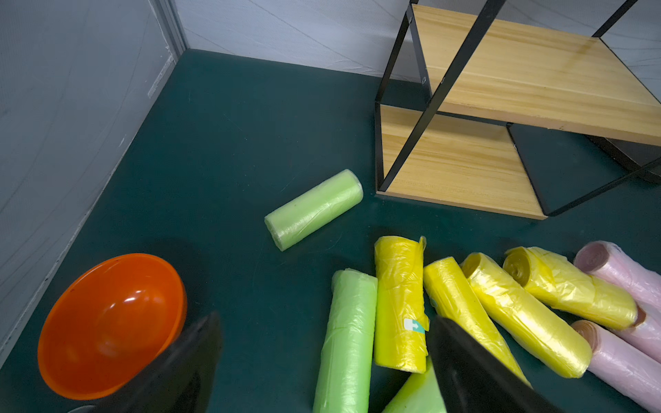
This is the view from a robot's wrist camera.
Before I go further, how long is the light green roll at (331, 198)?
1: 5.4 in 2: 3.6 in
1: 5.4 in
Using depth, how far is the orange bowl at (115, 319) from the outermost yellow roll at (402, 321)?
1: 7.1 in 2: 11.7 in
2: 11.7 in
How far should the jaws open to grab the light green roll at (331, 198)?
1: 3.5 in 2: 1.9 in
2: 1.9 in
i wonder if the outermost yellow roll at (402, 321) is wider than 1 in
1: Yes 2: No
1: Yes
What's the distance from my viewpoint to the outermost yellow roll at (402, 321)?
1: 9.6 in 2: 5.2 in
1: 9.6 in
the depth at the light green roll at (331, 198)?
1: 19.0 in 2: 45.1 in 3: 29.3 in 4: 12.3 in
4: 12.3 in
